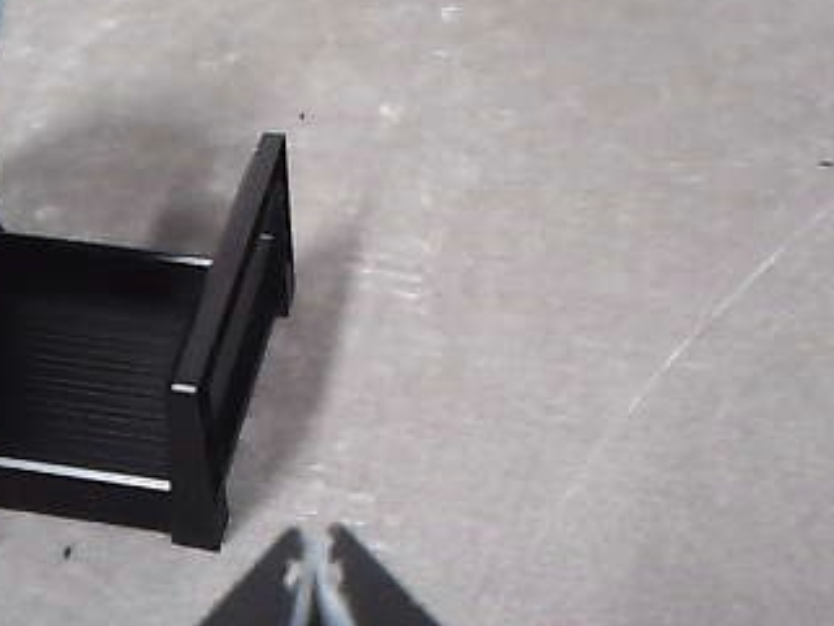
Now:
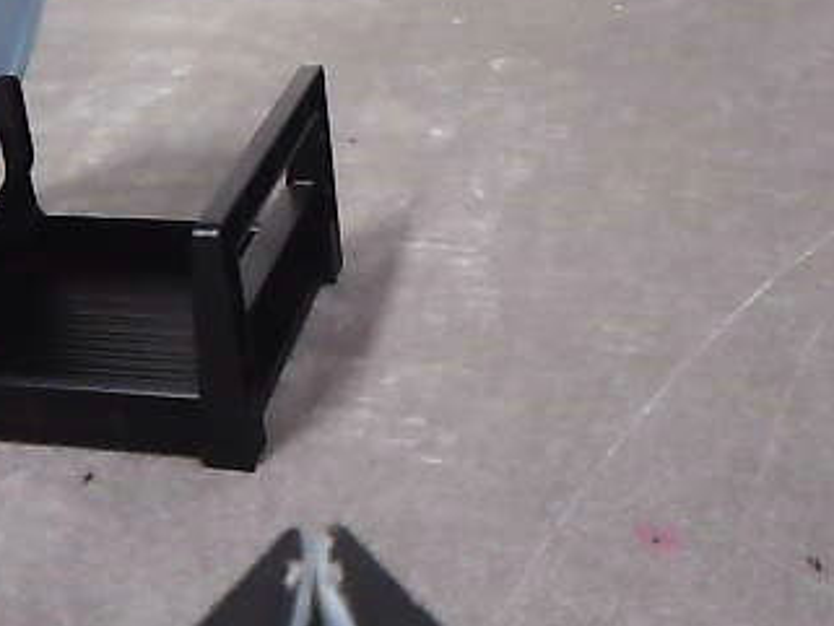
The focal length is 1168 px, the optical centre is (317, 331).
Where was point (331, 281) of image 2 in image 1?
[284, 315]
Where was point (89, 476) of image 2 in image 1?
[68, 551]
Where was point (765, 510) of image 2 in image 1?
[663, 615]
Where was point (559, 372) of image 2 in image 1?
[495, 443]
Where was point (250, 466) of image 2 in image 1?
[215, 546]
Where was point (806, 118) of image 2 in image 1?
[740, 119]
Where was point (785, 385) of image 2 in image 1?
[692, 470]
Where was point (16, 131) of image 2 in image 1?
out of view
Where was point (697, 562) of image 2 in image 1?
out of view
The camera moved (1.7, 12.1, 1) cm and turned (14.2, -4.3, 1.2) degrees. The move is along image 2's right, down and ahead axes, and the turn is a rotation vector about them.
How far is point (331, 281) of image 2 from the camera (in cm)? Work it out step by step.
In image 1: (284, 315)
Lens distortion: small
Without the rotation = (284, 315) rotated by (-14.2, 4.3, -1.2) degrees = (375, 610)
Disparity in y = 610 - 281 = 329 px
Pixels from centre = 610 - 331 = 279 px
Depth = (focal length * move down - pixels from centre * move ahead) / disparity = (1168 * 12.1 - 279 * 1) / 329 = (14132.8 - 279) / 329 = 13853.8 / 329 = 42.1 cm
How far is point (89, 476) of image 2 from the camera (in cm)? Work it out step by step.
In image 1: (68, 551)
Lens distortion: small
Without the rotation = (68, 551) rotated by (-14.2, 4.3, -1.2) degrees = (150, 872)
Disparity in y = 872 - 476 = 396 px
Pixels from centre = 872 - 331 = 541 px
Depth = (focal length * move down - pixels from centre * move ahead) / disparity = (1168 * 12.1 - 541 * 1) / 396 = (14132.8 - 541) / 396 = 13591.8 / 396 = 34.3 cm
